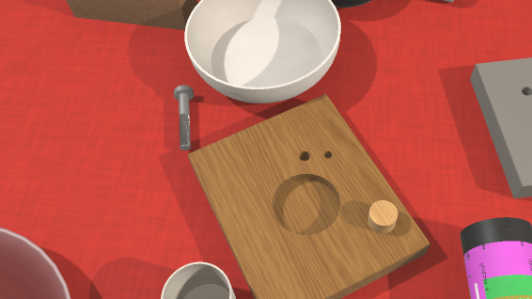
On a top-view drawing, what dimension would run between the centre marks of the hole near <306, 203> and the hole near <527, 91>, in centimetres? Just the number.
18.7
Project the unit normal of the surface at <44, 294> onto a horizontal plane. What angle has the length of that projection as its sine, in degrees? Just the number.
30
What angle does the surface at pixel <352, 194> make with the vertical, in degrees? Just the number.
90
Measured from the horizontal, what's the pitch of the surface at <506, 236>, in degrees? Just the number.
6
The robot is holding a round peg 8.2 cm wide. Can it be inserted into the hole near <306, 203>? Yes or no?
no
